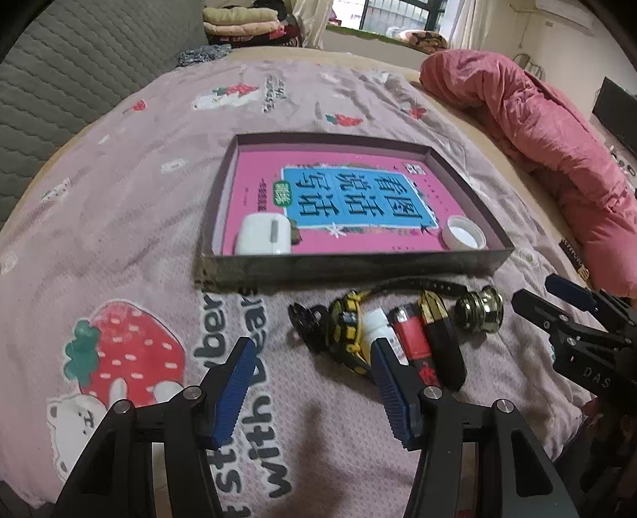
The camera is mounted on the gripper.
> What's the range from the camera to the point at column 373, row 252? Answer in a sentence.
The point at column 373, row 252 is at a depth of 18.2 centimeters.
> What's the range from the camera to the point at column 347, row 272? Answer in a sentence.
The point at column 347, row 272 is at a depth of 19.5 centimeters.
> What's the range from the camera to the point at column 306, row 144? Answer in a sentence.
The point at column 306, row 144 is at a depth of 33.1 centimeters.
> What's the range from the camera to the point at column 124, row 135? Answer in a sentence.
The point at column 124, row 135 is at a depth of 32.2 centimeters.
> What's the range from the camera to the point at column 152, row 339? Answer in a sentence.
The point at column 152, row 339 is at a depth of 14.8 centimeters.
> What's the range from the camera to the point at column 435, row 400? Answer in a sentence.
The point at column 435, row 400 is at a depth of 6.6 centimeters.
